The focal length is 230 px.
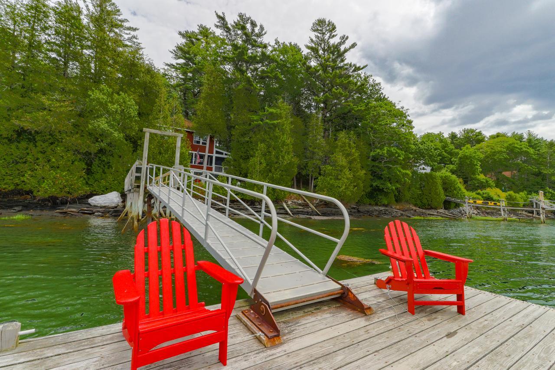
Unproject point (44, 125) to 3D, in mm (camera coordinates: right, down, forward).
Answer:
(-16813, -4325, 16859)

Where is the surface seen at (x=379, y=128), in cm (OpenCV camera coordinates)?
(1174, -648, 2681)

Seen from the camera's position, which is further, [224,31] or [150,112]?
[224,31]

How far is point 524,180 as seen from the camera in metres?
43.0

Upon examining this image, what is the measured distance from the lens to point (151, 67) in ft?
77.6

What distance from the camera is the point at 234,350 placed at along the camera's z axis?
2.08 metres

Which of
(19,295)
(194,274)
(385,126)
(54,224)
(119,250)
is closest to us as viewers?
(194,274)

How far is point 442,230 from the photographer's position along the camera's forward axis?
1600 cm

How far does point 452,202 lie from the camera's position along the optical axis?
33688 millimetres

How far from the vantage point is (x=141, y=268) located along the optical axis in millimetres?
2115

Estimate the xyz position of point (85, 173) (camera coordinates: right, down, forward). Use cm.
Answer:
(-1552, -94, 1883)

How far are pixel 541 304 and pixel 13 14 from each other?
3154 centimetres

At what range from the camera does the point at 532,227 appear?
20672mm

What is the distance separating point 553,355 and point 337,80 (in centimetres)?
2894

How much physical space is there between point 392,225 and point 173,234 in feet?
10.4

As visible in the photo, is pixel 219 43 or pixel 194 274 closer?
pixel 194 274

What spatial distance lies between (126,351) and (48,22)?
2748cm

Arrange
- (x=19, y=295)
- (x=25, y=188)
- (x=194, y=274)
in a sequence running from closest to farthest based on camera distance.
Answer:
(x=194, y=274) → (x=19, y=295) → (x=25, y=188)

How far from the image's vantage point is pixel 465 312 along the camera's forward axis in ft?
9.70

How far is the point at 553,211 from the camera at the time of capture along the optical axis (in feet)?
119

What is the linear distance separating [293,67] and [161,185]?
24558 millimetres

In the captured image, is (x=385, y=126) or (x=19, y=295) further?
(x=385, y=126)

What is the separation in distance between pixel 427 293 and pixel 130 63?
27535 mm
